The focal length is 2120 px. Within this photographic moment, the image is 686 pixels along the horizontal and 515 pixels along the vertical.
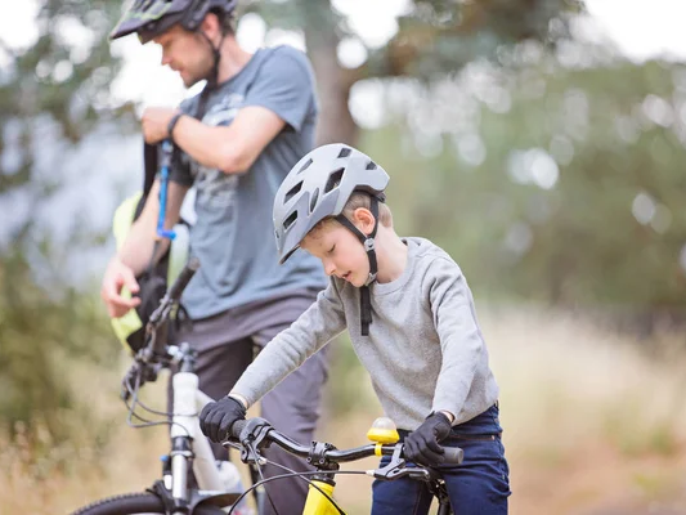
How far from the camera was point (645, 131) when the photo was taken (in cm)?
4006

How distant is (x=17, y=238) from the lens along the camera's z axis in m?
13.9

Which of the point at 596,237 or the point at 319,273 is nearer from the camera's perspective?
the point at 319,273

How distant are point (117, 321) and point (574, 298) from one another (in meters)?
35.5

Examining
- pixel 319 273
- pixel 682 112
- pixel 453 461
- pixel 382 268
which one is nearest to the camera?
pixel 453 461

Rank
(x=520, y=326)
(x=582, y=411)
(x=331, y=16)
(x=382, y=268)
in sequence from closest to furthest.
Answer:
(x=382, y=268) < (x=331, y=16) < (x=582, y=411) < (x=520, y=326)

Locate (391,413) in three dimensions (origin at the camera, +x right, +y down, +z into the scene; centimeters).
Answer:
(12, 40, 542)

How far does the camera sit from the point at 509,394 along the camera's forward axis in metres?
22.0

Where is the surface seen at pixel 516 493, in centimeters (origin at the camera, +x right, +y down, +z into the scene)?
(149, 203, 1824)

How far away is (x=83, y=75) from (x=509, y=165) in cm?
3129

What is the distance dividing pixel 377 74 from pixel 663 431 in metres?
6.66

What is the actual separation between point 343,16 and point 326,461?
970 cm

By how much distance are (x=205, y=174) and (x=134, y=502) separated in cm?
134

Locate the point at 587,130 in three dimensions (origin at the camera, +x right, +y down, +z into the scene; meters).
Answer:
(4.66, -2.42, 40.43)

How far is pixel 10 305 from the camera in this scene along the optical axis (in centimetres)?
1385

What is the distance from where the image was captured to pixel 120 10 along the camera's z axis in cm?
1368

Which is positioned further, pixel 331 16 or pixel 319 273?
pixel 331 16

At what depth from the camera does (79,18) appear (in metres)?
14.0

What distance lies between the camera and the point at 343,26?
14.6 m

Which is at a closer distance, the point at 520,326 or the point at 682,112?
the point at 520,326

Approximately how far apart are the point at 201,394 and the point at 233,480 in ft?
1.97

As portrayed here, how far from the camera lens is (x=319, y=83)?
51.6 ft

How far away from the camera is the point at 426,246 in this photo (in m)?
5.29
